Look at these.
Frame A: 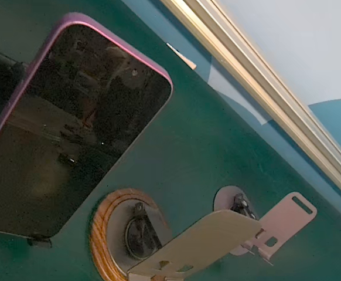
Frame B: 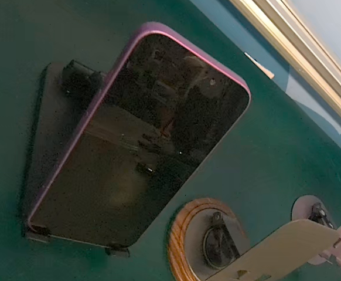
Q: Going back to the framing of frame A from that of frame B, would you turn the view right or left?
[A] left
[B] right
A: B
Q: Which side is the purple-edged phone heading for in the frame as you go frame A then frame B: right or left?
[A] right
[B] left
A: A
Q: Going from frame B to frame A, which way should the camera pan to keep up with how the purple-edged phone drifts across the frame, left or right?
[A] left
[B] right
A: A
